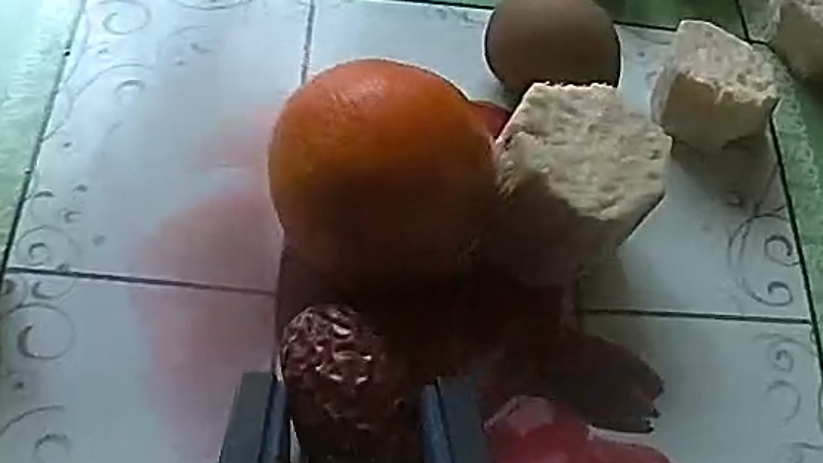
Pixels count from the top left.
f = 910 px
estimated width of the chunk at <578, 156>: 25 mm
